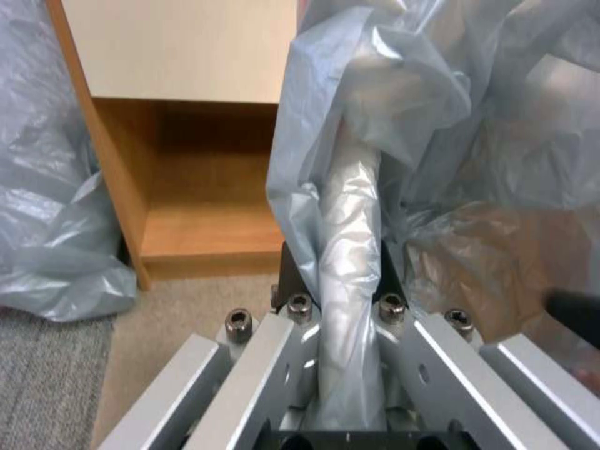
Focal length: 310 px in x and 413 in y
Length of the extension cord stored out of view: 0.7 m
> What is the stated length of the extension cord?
The stated length of the extension cord is 0.7 m.
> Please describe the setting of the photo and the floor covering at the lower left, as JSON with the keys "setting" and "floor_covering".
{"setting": "indoors", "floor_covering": "grey carpet"}
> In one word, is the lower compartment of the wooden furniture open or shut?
Open
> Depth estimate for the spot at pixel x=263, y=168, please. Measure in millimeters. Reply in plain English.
Roughly 610 mm.
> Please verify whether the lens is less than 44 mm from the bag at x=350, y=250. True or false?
false
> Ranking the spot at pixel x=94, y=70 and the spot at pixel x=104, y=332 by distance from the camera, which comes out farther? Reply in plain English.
The spot at pixel x=104, y=332.
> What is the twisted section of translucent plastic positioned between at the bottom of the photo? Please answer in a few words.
The metal gripper jaws
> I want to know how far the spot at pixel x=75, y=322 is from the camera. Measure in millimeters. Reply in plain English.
Looks like 465 mm.
